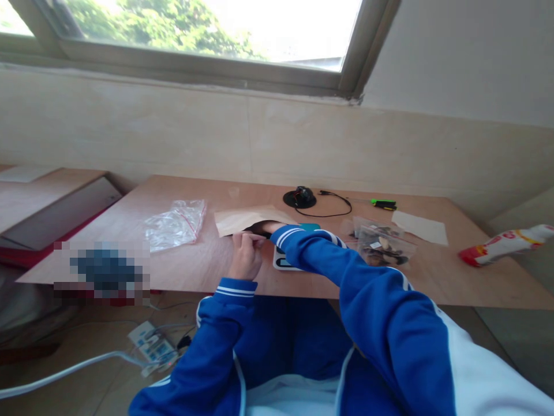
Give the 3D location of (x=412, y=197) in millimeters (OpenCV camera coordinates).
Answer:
(571, -60, 732)

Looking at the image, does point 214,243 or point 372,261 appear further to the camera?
point 214,243

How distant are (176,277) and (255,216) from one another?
0.261m

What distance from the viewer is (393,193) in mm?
740

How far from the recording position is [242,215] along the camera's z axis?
417 mm

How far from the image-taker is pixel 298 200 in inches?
25.88

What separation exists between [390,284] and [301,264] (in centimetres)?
13.6

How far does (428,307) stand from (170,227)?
22.99 inches

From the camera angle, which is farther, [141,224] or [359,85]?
[141,224]

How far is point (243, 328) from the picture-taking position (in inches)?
11.94

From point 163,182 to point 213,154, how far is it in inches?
10.61

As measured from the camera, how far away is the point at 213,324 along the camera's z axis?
277 millimetres

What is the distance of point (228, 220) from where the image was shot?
416mm

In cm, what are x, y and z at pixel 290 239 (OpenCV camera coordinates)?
(2.4, 7.1, 31.4)

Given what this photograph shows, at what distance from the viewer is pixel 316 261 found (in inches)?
10.96

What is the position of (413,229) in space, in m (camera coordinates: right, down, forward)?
(0.453, 0.097, 0.575)

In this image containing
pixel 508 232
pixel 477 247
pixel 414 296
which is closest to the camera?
pixel 414 296

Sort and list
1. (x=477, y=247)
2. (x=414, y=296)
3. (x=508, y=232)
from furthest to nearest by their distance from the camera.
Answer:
(x=477, y=247)
(x=508, y=232)
(x=414, y=296)

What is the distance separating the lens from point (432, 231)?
575mm

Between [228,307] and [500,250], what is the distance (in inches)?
24.24

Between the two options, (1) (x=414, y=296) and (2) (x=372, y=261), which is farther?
(2) (x=372, y=261)

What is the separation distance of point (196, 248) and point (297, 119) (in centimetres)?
55.5

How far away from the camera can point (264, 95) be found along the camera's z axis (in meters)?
0.499
